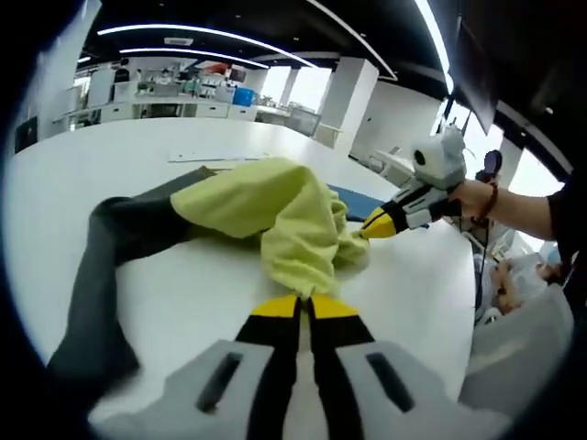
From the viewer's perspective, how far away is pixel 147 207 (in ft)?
0.51

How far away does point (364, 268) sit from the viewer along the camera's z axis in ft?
0.79

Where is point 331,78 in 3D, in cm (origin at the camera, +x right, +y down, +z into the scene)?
(89.0, -407.5, 466.7)

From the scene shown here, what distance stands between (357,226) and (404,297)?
154 mm

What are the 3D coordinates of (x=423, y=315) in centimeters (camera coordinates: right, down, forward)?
(15.7, 13.0, 18.9)

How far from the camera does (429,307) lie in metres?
0.20

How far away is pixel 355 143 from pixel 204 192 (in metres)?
5.67

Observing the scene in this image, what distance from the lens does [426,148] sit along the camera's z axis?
20.0 centimetres

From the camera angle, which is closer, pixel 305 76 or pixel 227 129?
pixel 227 129

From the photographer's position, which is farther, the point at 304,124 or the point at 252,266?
the point at 304,124

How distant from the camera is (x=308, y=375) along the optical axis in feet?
0.36

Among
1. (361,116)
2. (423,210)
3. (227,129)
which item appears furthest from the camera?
(361,116)

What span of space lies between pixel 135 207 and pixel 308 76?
679.5 centimetres

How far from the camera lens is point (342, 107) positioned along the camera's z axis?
3.89 m

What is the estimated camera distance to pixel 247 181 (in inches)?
6.78

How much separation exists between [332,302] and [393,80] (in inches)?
235.05

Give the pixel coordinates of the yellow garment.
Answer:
(276, 215)

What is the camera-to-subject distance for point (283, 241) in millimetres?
152
